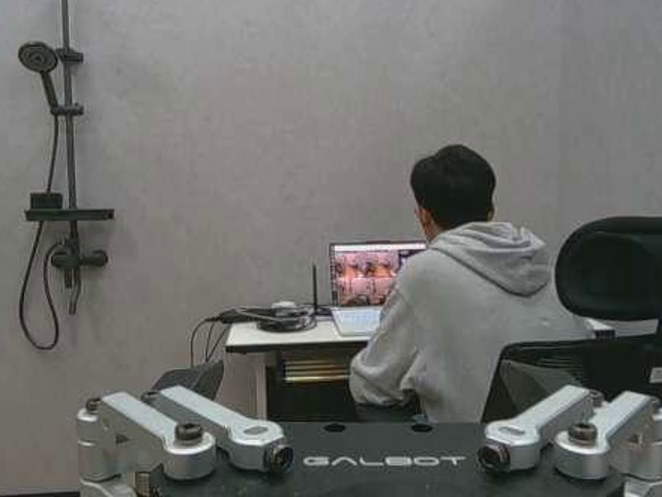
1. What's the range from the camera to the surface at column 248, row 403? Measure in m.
2.22 m
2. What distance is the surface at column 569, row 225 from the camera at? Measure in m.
2.19 m
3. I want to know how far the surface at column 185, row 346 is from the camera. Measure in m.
2.24 m
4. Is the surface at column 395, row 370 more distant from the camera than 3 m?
No
